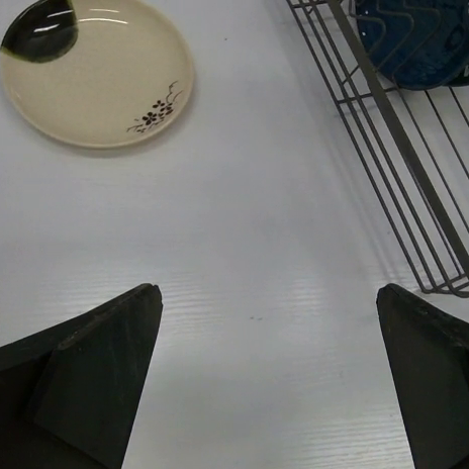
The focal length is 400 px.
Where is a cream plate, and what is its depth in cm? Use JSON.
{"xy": [100, 77], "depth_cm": 33.5}
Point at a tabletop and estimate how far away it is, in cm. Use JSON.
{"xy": [262, 201], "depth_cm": 34.6}
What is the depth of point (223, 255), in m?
0.328
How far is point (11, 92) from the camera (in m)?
0.306
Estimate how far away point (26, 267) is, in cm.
29.1
